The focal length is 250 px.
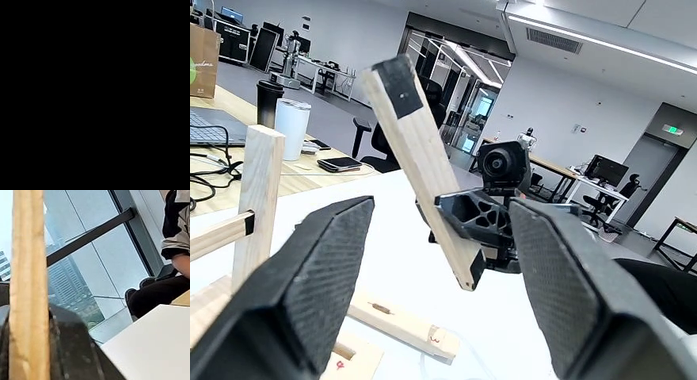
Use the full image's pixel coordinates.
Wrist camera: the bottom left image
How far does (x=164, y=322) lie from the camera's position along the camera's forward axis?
0.664 metres

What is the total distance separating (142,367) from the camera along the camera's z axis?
1.736ft

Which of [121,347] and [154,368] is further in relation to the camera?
[121,347]

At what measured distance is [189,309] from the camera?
2.223 ft

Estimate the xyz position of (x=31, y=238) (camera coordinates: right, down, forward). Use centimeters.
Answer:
(-2.2, -1.7, 8.7)

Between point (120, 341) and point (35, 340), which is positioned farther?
point (120, 341)

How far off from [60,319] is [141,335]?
59.5 cm

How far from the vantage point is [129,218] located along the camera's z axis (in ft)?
6.241

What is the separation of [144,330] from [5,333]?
0.622 metres

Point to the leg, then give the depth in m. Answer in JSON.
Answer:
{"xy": [28, 248], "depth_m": 0.085}

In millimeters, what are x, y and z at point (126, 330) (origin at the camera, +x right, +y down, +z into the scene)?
(79, 120, 706)

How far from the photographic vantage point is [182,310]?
2.260 ft

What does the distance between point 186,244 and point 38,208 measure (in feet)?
3.796

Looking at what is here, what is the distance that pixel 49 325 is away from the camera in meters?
0.076

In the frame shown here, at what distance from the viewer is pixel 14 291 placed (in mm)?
78

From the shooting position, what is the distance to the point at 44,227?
0.092 m

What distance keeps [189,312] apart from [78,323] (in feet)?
2.051

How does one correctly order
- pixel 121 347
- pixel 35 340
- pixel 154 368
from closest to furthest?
pixel 35 340, pixel 154 368, pixel 121 347
